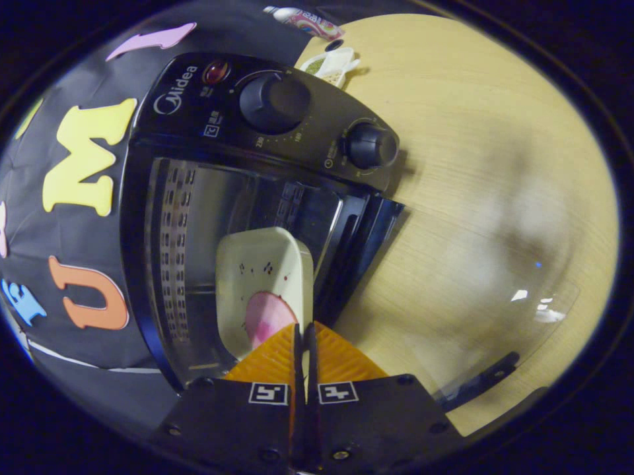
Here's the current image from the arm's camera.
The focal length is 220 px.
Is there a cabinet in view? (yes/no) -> No
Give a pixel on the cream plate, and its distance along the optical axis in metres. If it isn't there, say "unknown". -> <263, 277>, 0.18 m
